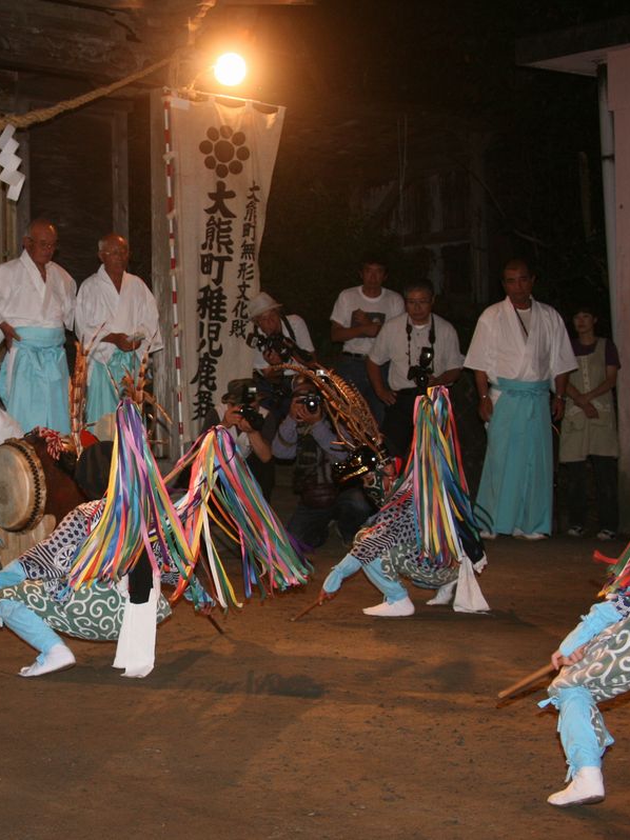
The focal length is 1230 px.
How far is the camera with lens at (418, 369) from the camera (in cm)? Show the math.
Edges: (427, 346), (416, 390)
Real span ≈ 28.6 cm
Span in the image = sqrt((427 - 416)^2 + (390 - 346)^2) = 45 px
Depth = focal length * real span / span in the image = 1230 * 28.6 / 45 = 781.7 cm
